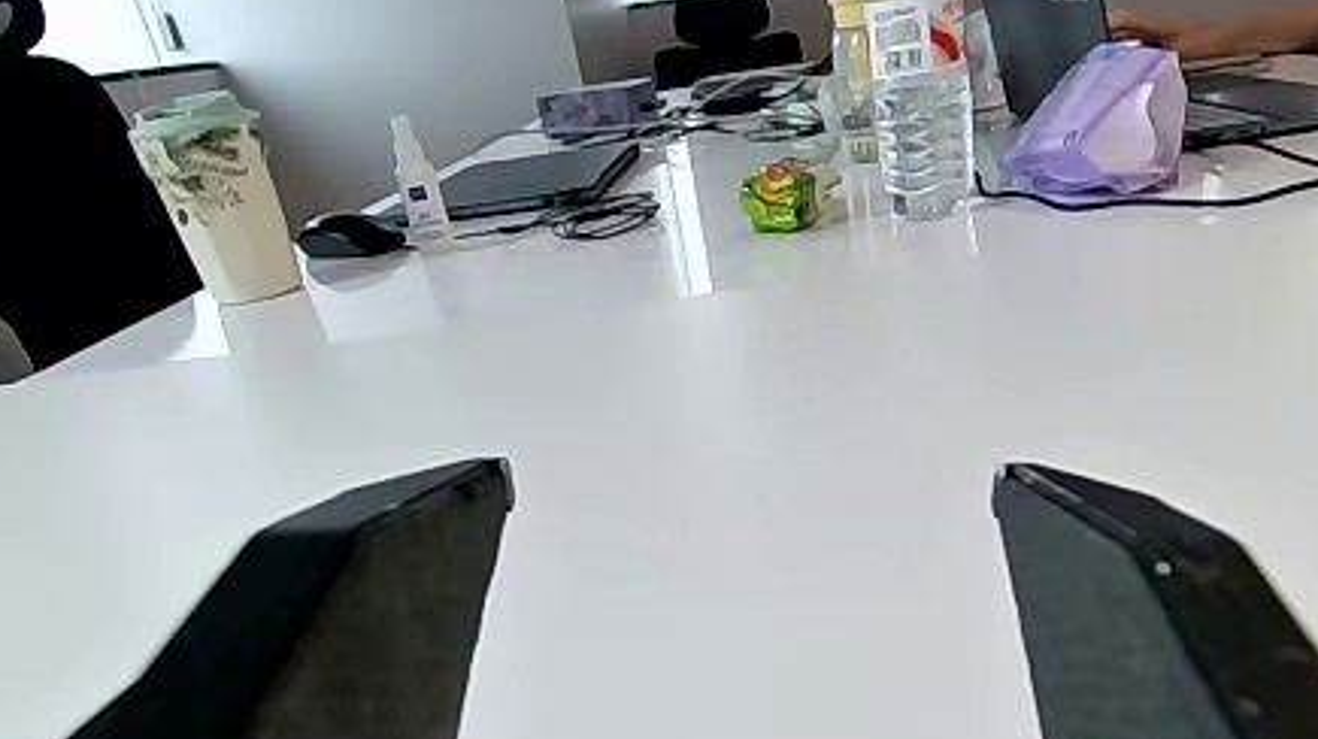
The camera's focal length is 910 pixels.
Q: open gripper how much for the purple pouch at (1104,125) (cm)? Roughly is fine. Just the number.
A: 11
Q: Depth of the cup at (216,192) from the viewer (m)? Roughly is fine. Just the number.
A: 0.69
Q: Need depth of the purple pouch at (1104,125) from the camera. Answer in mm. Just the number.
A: 624
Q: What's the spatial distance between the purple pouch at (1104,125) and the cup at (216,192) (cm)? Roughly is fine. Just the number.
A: 65
